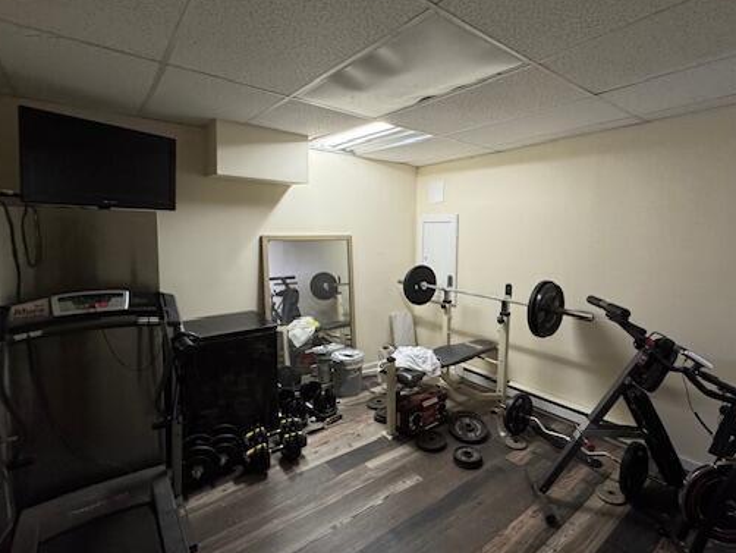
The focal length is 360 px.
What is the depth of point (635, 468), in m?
2.08
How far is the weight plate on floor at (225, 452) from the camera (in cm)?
231.4
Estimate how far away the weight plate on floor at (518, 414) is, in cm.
269.7
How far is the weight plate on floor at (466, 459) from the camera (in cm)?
245.6
